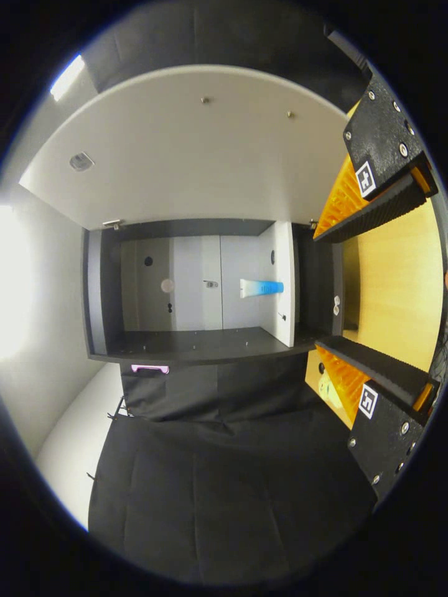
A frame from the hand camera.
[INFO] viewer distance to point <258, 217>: 463 mm
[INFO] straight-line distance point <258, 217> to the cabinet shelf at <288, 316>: 261 mm
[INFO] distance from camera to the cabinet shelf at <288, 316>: 491 mm
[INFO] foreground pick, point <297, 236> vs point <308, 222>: point <308, 222>
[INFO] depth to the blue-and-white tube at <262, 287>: 535 mm
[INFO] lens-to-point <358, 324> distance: 528 mm
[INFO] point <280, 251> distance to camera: 515 mm
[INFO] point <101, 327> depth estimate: 461 mm
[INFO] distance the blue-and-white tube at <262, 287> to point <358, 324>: 409 mm
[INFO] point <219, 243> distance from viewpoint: 717 mm
